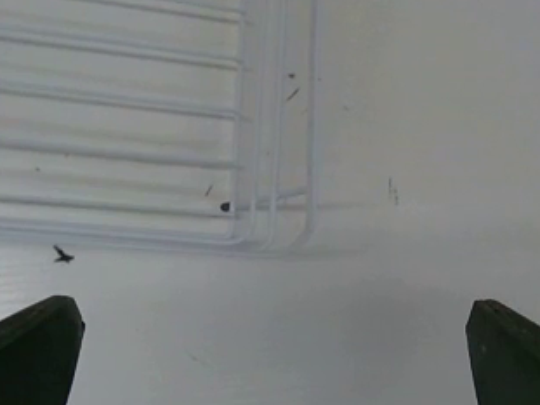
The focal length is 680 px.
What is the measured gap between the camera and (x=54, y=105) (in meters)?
0.388

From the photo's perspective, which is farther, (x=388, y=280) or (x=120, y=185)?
(x=388, y=280)

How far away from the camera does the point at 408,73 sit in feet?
1.466

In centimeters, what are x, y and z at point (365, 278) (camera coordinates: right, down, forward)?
(5.9, 4.8, 42.1)

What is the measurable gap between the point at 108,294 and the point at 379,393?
17.3cm

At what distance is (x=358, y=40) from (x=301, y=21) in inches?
1.55

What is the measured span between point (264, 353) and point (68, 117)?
0.175 metres

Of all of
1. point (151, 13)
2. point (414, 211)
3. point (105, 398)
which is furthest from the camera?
point (414, 211)

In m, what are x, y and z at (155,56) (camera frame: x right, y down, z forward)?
(-0.067, -0.085, 0.405)

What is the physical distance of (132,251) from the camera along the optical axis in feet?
1.273

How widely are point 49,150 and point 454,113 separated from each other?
0.256 meters

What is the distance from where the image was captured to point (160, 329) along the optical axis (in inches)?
15.22

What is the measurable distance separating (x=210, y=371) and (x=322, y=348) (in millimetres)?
68

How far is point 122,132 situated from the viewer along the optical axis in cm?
39.5

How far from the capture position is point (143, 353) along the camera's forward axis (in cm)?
38.2

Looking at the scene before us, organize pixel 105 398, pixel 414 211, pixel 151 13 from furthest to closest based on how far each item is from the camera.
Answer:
pixel 414 211, pixel 151 13, pixel 105 398

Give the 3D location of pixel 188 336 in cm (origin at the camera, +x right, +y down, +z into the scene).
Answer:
(-4.6, 7.6, 39.0)

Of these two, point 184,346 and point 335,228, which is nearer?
point 184,346

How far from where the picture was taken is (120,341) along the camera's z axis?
1.248ft

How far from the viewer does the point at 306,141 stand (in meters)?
0.423

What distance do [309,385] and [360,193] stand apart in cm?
12.1

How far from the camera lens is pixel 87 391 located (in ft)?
1.223

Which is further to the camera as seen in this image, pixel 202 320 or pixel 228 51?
pixel 228 51
